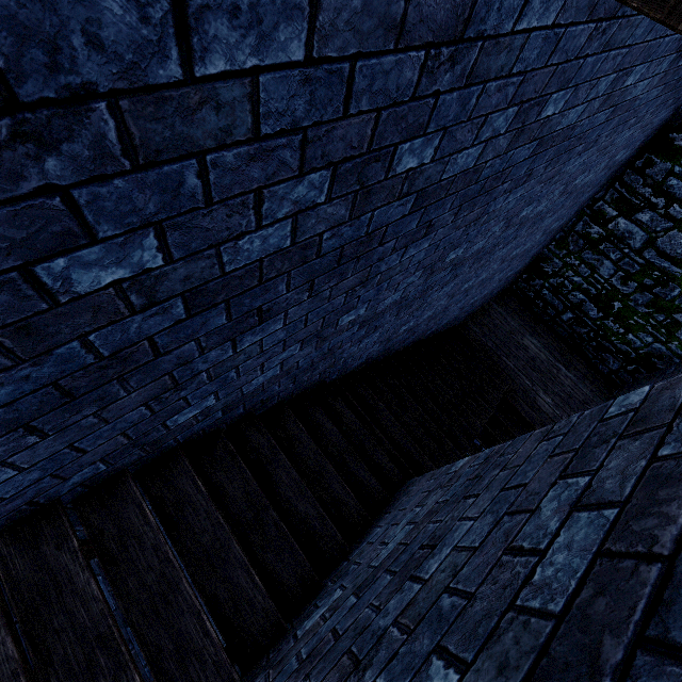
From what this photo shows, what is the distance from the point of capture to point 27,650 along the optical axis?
2.11 m

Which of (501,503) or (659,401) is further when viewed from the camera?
(501,503)

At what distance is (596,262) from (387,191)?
29.0 ft

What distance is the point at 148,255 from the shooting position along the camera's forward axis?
1.17 m

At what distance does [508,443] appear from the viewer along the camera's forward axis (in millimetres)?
2215

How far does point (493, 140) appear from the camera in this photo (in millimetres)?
2223

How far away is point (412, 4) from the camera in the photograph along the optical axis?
1103 mm

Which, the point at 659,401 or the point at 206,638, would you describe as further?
the point at 206,638

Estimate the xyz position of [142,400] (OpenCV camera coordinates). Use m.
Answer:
(-1.08, 0.32, 1.84)

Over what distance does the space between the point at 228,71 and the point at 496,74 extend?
145 centimetres

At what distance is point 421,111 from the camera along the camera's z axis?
1.53 m

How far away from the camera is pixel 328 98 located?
1.16 m

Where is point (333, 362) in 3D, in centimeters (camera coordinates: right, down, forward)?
(-9, 25, 384)

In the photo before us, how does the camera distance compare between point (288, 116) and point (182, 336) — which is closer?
point (288, 116)

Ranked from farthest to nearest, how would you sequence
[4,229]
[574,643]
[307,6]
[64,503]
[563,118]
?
[563,118], [64,503], [307,6], [4,229], [574,643]

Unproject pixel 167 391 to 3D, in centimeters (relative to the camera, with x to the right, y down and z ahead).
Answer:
(-99, 29, 195)

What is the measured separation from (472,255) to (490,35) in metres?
3.02

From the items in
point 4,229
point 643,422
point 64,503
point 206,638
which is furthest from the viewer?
point 64,503

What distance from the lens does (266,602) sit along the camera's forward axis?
2305 mm

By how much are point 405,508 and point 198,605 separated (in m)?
1.58

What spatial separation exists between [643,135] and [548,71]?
18.7 ft

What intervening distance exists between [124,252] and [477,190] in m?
2.58

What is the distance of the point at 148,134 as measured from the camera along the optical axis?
891mm
